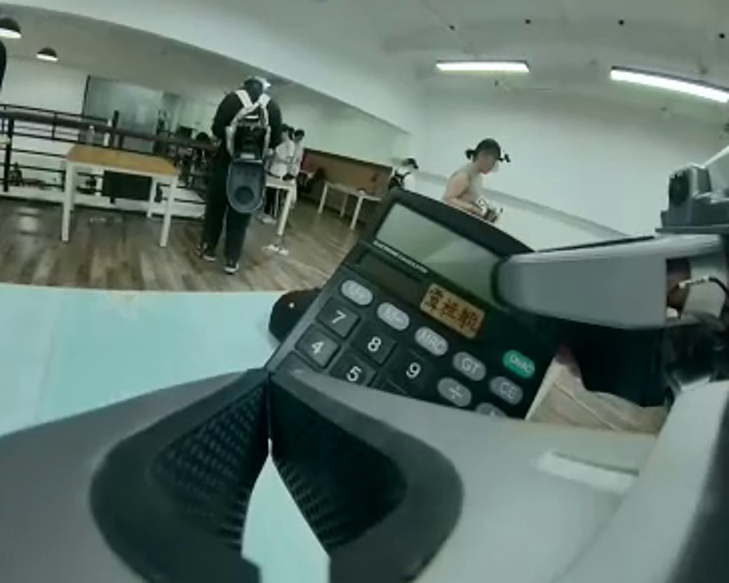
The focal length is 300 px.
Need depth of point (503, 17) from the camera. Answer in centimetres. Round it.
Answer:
~268 centimetres
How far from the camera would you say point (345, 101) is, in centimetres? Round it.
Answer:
~405 centimetres
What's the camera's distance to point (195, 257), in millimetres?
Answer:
~2425 millimetres
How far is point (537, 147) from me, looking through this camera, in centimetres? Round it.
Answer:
~419 centimetres
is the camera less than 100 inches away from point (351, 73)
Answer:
no
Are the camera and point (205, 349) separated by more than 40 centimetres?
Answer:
yes
